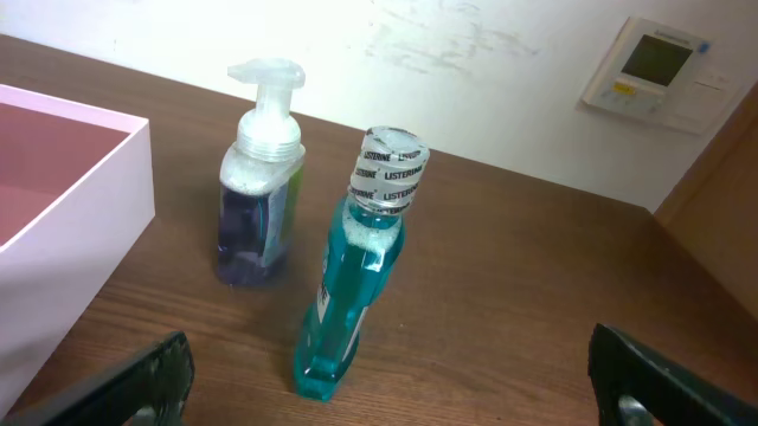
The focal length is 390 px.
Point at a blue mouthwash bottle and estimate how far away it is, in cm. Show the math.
Location: (367, 231)
Edges: (324, 254), (388, 273)
Apparent size = √((388 - 324)² + (273 - 254)²) = 67 px
Real size ≈ 3.5 cm
Depth = focal length · real size / apparent size = 390 · 3.5 / 67 = 20.4 cm
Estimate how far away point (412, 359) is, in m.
0.296
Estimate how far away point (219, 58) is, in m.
0.554
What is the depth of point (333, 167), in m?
0.500
